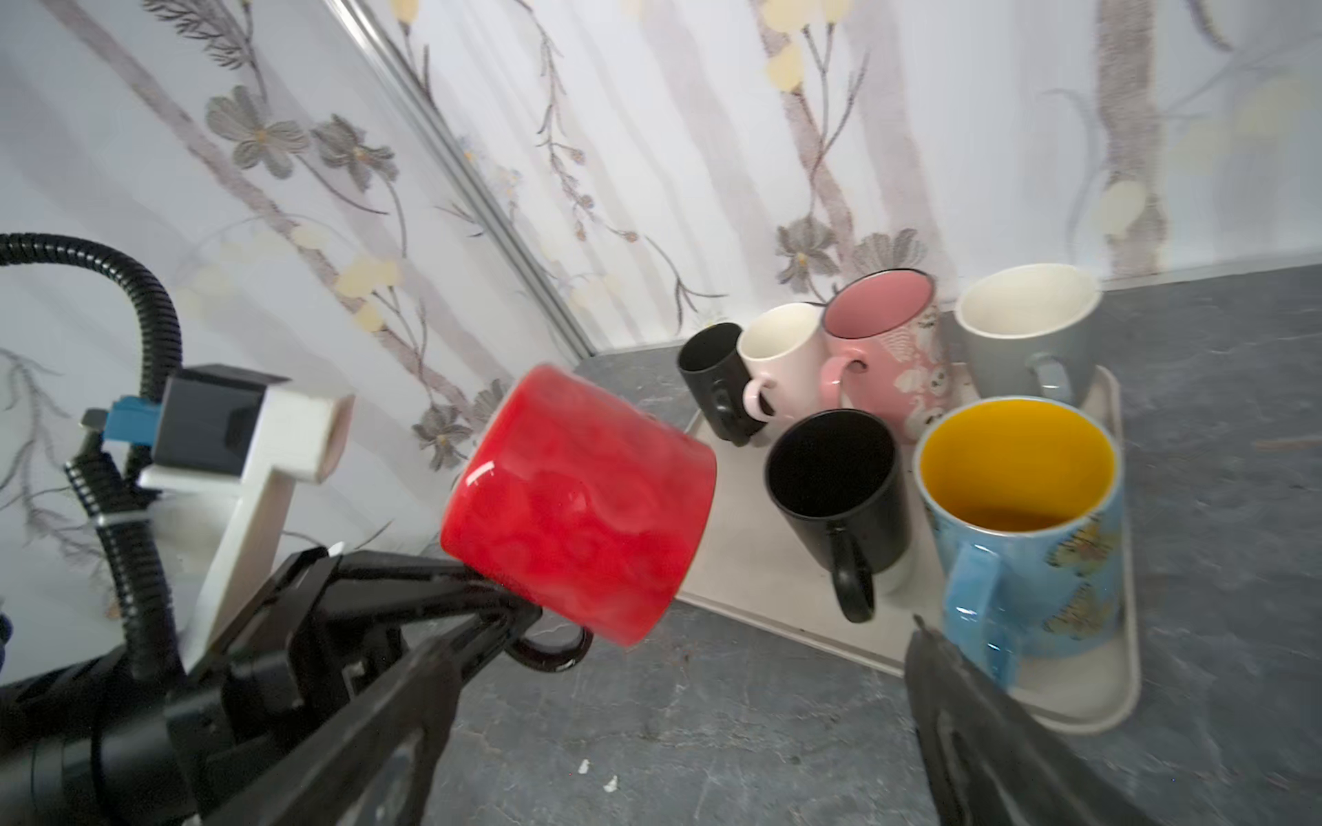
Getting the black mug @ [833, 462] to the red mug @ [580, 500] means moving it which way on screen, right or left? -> left
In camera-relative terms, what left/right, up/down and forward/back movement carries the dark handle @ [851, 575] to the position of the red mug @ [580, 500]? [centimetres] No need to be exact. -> left 13, up 6, back 10
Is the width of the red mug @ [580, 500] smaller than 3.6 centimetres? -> No.
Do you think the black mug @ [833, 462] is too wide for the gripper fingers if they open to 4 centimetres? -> Yes.
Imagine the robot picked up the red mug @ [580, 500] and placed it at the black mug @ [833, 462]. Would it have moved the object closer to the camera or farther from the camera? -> farther
